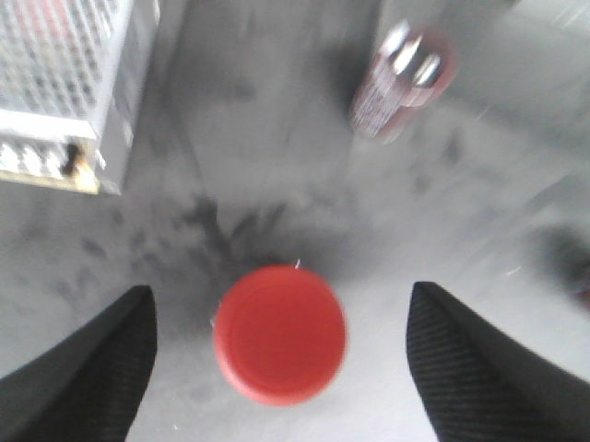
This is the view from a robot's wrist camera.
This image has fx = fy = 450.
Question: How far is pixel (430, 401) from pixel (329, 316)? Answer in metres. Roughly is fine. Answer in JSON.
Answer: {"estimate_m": 0.04}

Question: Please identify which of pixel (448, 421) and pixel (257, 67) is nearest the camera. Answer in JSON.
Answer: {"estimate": "pixel (448, 421)"}

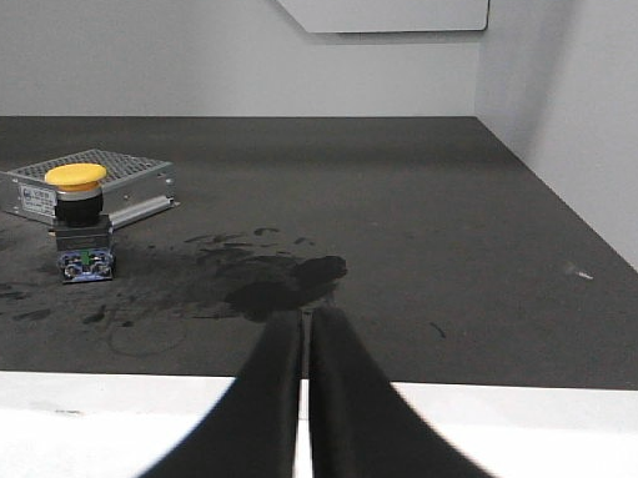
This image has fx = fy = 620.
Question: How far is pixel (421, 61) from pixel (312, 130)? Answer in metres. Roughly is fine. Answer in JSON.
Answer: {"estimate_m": 0.21}

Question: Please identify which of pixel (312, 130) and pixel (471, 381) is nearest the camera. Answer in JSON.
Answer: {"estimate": "pixel (471, 381)"}

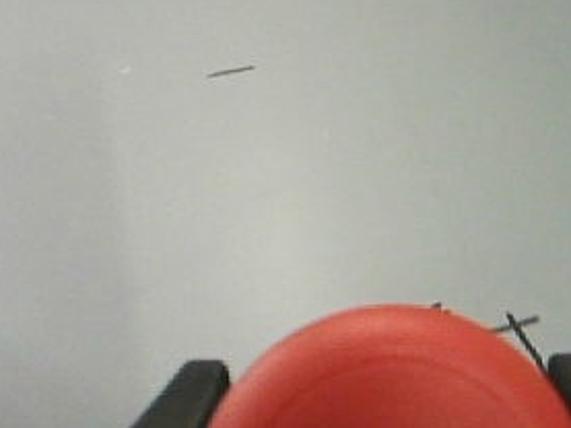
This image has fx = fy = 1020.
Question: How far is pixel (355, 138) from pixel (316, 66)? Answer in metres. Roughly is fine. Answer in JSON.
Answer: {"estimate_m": 0.22}

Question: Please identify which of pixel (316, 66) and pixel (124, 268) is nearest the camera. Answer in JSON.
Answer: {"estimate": "pixel (124, 268)"}

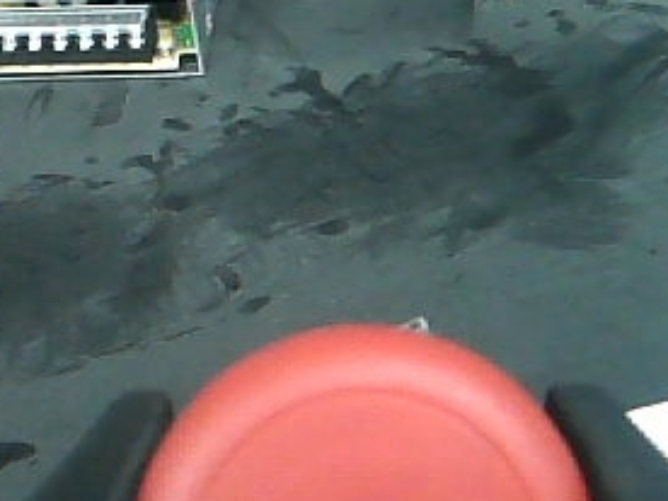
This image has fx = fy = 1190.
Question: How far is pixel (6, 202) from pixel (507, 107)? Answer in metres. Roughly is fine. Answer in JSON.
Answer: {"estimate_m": 0.18}

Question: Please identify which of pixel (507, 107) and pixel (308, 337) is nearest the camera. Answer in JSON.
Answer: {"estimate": "pixel (308, 337)"}

